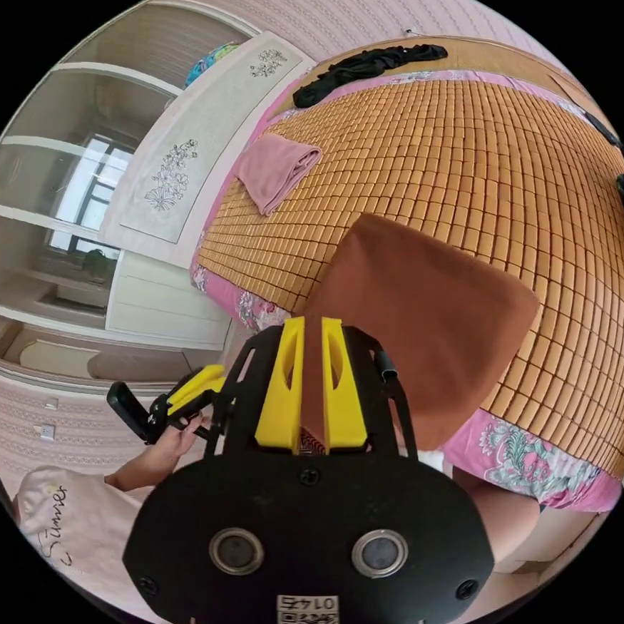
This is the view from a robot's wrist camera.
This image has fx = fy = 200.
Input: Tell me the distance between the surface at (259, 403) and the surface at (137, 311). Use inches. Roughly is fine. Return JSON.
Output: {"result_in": 48}
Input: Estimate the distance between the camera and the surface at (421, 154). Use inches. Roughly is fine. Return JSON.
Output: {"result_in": 11}
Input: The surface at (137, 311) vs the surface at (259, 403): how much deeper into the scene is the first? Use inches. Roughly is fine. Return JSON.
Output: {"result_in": 31}
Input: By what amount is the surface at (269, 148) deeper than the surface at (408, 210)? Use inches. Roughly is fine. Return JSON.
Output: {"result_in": 8}
